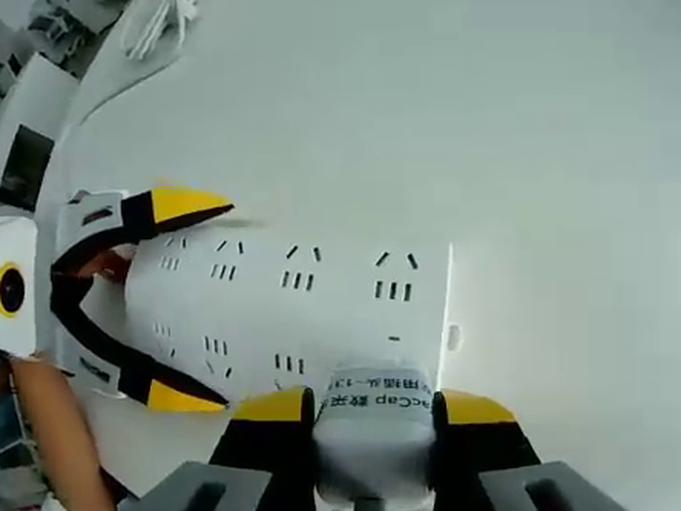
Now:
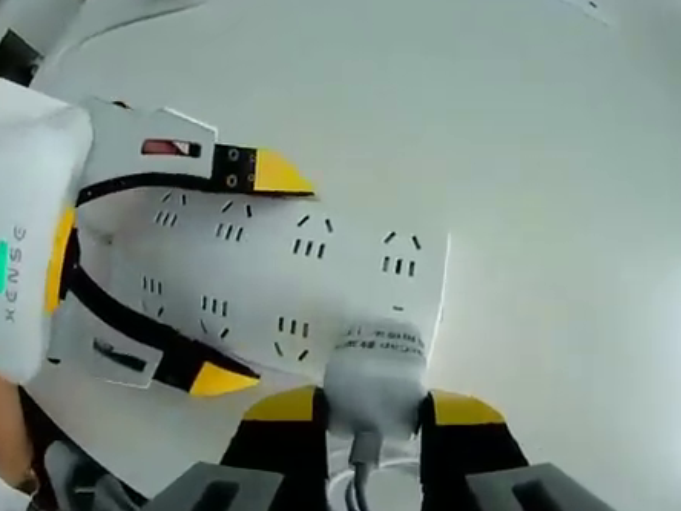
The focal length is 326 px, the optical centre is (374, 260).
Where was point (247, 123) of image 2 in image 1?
[229, 172]
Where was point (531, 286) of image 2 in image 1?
[536, 266]
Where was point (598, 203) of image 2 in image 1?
[598, 156]
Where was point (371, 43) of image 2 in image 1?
[325, 65]
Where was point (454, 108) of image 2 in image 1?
[415, 102]
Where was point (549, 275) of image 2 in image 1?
[556, 250]
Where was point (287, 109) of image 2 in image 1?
[260, 150]
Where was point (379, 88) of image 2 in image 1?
[339, 105]
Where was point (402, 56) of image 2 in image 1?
[355, 67]
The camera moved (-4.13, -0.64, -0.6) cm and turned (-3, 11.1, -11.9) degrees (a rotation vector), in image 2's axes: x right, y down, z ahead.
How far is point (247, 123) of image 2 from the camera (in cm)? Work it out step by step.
Same point in image 1: (229, 172)
Lens distortion: too large to triangulate
Estimated depth ~ 18.8 cm
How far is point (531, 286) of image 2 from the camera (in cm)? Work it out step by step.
Same point in image 1: (536, 266)
Lens distortion: too large to triangulate
Estimated depth ~ 18.0 cm
